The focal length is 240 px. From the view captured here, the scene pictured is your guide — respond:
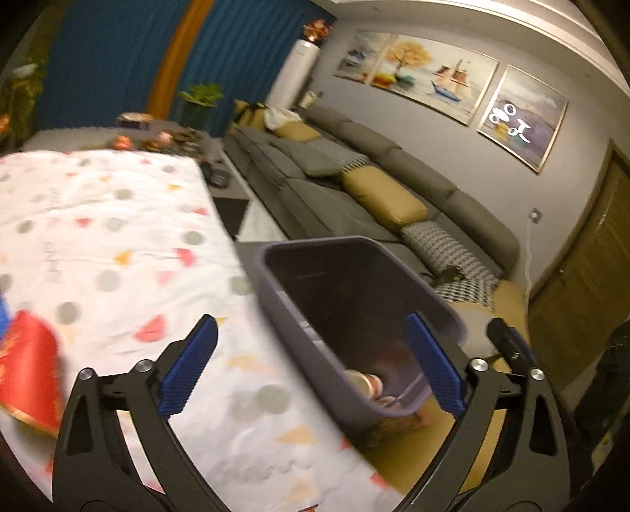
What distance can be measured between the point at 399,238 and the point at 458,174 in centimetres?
80.5

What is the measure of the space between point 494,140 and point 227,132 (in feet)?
8.778

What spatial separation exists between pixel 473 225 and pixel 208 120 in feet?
5.852

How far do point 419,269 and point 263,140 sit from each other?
1.710 m

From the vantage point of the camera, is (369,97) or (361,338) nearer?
(361,338)

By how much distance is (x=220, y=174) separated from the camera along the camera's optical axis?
0.984 metres

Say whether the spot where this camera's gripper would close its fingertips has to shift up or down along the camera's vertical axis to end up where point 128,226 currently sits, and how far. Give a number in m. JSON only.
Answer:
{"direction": "up", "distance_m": 0.068}

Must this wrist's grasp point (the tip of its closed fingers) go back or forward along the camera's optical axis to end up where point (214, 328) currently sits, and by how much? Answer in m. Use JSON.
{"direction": "back", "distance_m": 0.026}

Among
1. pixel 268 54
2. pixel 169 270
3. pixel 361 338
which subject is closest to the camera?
pixel 169 270

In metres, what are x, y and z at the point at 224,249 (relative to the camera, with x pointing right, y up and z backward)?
(-0.121, 0.002, -0.311)

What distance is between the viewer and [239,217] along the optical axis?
3.392ft

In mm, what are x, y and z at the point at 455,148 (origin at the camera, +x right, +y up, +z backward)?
(1169, 845, -1587)

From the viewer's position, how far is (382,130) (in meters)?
2.092

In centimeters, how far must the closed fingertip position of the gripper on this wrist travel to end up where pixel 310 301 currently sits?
26.2

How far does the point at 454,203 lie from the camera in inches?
57.67

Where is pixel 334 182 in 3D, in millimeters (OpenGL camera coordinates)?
(168, 540, -1823)

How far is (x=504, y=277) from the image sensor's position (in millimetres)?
1286

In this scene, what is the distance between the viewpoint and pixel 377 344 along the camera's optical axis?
0.396 metres

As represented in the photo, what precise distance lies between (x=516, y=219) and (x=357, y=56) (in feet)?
8.265

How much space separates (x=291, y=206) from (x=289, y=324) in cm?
130.6

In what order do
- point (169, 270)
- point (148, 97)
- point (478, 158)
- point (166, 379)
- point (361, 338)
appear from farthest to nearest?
point (148, 97), point (478, 158), point (361, 338), point (169, 270), point (166, 379)

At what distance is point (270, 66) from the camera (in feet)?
8.326

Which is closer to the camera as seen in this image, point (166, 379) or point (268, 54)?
point (166, 379)

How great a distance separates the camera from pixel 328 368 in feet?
0.581

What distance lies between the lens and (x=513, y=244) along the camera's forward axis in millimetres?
1197

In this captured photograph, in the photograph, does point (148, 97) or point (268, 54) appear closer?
point (148, 97)

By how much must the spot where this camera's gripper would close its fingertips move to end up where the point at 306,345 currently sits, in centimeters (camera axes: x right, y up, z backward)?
(-0.6, -4.8, -6.9)
